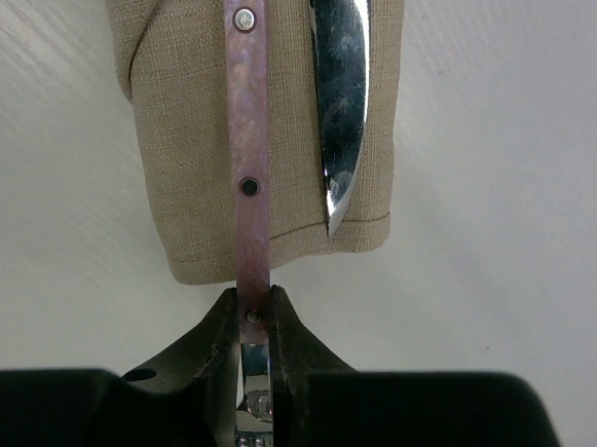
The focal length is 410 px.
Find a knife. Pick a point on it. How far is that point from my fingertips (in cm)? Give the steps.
Where the fingertips would meet: pixel (255, 296), depth ≈ 14.9 cm
Knife: pixel (342, 97), depth ≈ 12.8 cm
Forward = object depth - fingertip depth = 12.8 - 14.9 = -2.1 cm
Right of the fingertips ≈ 2.8 cm
Down from the fingertips ≈ -6.5 cm
Total distance = √(forward² + right² + down²) = √((-2.1)² + 2.8² + (-6.5)²) = 7.4 cm
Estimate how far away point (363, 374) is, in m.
0.034
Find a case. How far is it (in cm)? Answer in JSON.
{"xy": [187, 148], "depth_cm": 13.0}
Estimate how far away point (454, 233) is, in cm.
19.3
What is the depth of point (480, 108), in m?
0.160
